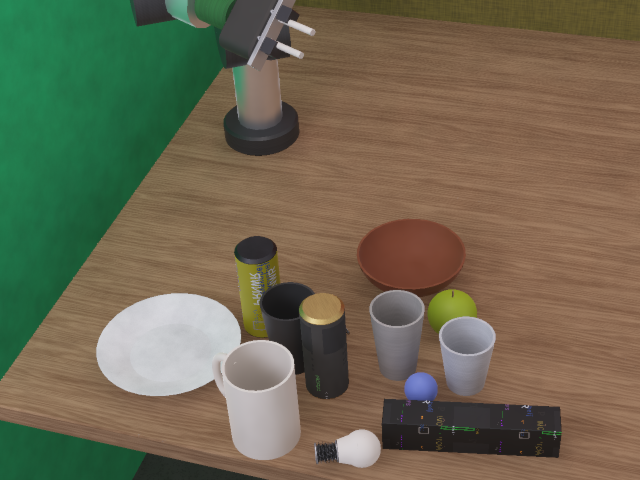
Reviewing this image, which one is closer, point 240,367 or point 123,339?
point 240,367

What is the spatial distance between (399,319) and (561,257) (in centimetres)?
29.3

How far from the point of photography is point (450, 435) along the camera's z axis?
129.7 centimetres

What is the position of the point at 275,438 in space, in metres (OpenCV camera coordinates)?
(-0.051, 0.226, 1.302)

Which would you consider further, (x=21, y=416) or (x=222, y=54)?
(x=222, y=54)

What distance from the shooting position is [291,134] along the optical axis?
1.792 m

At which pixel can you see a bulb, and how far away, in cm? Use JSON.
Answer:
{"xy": [351, 449], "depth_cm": 128.3}

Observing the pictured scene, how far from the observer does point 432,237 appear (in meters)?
1.575

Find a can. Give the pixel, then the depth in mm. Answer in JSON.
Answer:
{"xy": [324, 345], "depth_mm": 1325}

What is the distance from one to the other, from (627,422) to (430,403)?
23.5 centimetres

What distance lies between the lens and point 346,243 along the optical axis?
1615 mm

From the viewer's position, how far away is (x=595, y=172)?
171.1 centimetres

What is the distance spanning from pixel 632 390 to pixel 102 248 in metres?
0.755

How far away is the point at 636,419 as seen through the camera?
1.339m

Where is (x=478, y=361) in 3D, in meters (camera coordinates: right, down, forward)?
(0.185, 0.142, 1.334)

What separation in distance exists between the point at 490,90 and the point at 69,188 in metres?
0.705

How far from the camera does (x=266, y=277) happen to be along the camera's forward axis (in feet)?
4.625

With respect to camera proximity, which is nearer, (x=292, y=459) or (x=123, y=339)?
(x=292, y=459)

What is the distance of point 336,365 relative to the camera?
1.352 m
